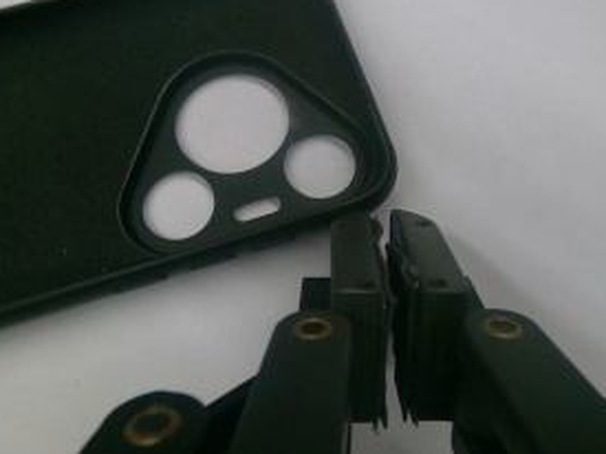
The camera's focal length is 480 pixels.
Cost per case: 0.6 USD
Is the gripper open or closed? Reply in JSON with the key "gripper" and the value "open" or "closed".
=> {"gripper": "closed"}
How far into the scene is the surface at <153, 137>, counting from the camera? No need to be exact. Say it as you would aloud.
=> four inches
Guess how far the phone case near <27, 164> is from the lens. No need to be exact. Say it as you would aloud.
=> four inches
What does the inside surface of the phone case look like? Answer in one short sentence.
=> It is dark and looks soft and fuzzy, like felt, with a few tiny specks.
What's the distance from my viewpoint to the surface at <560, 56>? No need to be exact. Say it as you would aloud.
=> five inches
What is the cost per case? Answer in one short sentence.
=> The cost per case is 0.6 USD.
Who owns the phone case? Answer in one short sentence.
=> I can't tell from the photo who owns it.
